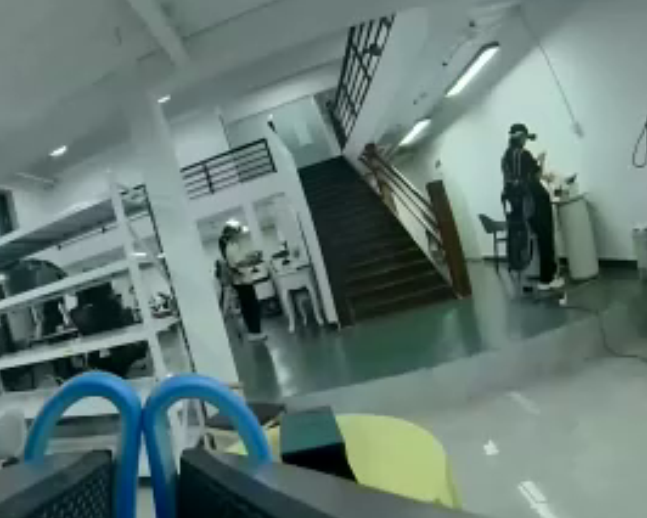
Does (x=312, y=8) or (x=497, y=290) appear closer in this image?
(x=312, y=8)

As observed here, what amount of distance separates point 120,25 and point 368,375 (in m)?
2.711

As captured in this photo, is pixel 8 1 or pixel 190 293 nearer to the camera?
pixel 8 1

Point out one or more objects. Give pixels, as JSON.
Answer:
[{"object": "scissors", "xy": [149, 475]}]

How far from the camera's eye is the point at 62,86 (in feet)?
6.267

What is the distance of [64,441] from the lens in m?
2.104

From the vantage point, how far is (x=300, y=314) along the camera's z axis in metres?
4.698

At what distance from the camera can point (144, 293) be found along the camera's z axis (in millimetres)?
1772

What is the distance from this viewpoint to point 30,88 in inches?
68.72

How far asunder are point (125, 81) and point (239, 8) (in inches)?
36.62

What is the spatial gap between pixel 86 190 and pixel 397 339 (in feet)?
17.540

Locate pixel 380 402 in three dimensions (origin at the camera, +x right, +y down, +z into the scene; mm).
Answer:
(401, 901, 2408)

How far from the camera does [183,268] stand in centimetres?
223.4

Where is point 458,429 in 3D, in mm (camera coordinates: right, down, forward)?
(821, 937, 2130)

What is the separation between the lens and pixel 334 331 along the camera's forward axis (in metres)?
3.889

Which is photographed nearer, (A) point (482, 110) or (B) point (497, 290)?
(B) point (497, 290)

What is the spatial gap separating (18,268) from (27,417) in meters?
1.016

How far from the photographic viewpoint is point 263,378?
112.09 inches
